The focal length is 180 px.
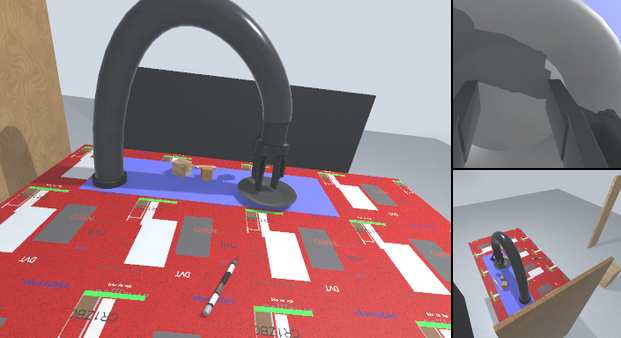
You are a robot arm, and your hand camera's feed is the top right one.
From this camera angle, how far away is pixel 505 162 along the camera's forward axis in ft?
0.52

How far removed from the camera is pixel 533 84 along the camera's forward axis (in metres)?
0.13

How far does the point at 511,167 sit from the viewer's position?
0.527 feet

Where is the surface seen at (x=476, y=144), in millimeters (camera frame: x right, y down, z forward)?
(-52, 51, 150)

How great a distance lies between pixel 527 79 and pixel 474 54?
3.9cm

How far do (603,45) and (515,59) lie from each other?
52 millimetres

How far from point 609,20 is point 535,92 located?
66mm

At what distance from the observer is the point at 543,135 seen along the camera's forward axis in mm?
155

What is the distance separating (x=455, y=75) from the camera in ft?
0.38

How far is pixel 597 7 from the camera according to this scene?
0.11 metres

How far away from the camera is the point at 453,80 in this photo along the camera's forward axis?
0.390 ft

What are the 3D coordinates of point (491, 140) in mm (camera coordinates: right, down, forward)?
(-38, 47, 150)

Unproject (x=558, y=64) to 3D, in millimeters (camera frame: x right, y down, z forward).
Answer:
(14, -13, 123)

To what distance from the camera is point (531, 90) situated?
0.432ft

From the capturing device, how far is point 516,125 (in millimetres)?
146
